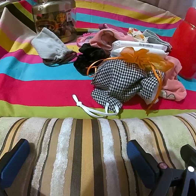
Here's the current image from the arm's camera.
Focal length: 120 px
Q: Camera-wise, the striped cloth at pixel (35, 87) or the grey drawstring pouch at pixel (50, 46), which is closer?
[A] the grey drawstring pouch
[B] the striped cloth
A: [B]
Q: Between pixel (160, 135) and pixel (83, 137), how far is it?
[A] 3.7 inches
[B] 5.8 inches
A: [A]
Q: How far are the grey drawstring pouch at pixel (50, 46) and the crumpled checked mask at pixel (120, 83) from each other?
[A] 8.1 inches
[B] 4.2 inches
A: [A]
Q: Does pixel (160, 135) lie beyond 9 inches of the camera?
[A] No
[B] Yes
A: [A]
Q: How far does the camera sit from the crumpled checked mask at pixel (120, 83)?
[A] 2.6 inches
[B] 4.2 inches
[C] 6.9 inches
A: [C]
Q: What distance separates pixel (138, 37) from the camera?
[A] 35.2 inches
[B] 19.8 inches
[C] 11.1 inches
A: [C]
